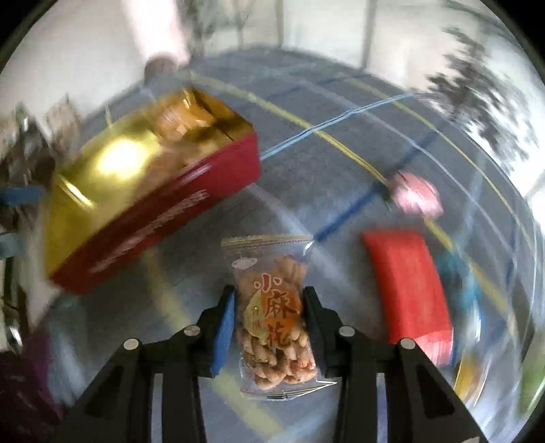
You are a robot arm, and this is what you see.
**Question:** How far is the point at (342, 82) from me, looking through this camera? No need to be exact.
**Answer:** 31 centimeters.

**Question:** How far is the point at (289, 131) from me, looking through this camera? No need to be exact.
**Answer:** 23 centimeters.

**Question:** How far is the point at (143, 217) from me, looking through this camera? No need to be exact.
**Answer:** 14 centimeters.

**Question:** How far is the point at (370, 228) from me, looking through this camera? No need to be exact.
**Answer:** 17 centimeters.

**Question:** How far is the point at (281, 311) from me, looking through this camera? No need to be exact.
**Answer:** 10 centimeters.

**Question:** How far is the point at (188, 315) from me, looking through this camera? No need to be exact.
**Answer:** 14 centimeters.

